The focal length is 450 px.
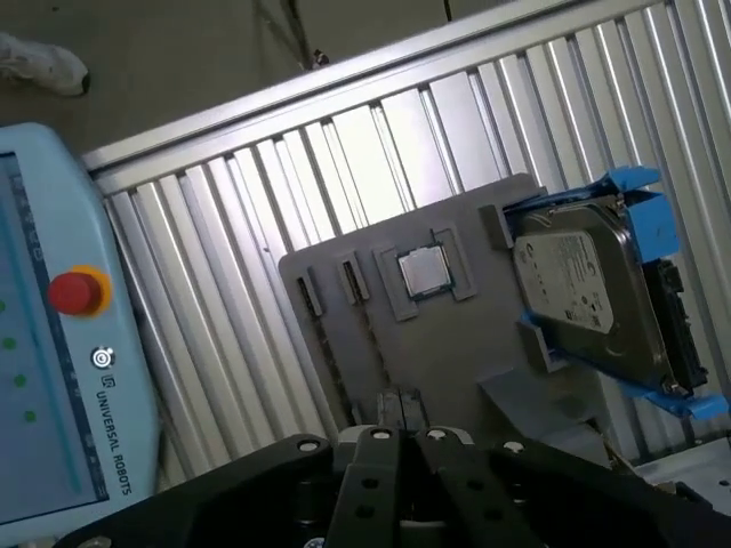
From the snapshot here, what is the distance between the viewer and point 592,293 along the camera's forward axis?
24.4 centimetres

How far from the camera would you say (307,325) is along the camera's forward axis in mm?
346

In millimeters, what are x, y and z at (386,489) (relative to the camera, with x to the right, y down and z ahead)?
(4, 40, 86)

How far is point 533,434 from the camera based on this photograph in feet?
0.787

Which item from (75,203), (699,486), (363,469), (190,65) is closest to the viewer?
(363,469)

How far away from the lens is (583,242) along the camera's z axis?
236 millimetres

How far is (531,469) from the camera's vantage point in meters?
0.100

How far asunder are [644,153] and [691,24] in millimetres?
102

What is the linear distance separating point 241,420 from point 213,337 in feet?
0.232

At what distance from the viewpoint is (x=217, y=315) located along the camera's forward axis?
355 millimetres

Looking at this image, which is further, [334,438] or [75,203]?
[334,438]

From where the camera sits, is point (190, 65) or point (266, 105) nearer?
point (266, 105)

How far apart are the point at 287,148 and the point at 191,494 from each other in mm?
299

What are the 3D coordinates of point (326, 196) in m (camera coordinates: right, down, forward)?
(-0.031, -0.064, 0.350)

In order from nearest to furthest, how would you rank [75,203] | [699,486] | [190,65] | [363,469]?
[363,469] < [75,203] < [699,486] < [190,65]

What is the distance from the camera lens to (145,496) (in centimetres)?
33.1

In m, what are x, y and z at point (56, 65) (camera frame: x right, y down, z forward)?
(-0.715, -0.493, 1.029)

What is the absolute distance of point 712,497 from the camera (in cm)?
32.5

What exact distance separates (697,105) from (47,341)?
52.3 centimetres

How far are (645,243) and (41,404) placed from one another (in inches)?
15.77

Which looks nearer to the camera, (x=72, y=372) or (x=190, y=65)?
(x=72, y=372)

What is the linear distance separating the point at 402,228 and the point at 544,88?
15.5 cm

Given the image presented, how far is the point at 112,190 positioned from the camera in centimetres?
34.6
